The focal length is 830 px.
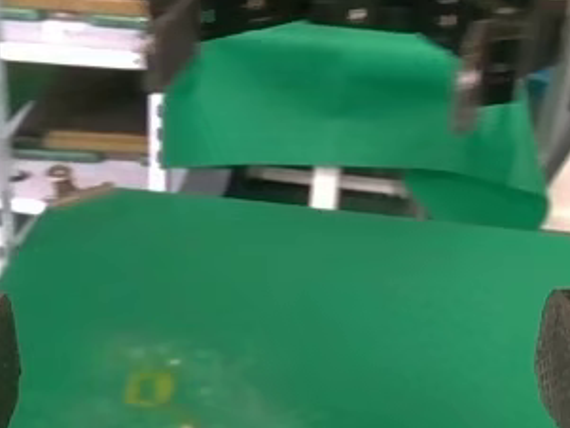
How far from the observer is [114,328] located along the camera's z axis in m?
0.61

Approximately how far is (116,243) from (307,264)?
6.57 inches

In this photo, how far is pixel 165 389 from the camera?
56.0cm

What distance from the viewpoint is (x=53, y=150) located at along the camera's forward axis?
1.65 metres

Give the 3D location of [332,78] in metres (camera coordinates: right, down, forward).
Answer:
(0.068, -0.204, 1.273)

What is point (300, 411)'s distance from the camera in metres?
0.56

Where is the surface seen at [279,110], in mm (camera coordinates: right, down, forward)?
(-12, -156, 1276)

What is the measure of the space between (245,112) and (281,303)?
0.65 meters

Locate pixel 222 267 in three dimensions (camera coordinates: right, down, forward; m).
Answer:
(-0.054, 0.046, 0.694)

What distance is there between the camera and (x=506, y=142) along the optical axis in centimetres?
126.9

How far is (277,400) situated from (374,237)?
0.800 feet

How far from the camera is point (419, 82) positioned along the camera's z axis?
1.28m

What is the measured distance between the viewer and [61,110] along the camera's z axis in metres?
1.76

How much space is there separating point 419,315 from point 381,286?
4.5 centimetres

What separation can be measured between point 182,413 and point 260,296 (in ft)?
0.50

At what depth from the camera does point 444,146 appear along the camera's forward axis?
1292mm

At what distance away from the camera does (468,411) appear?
0.58 meters

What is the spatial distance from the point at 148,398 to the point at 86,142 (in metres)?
1.18
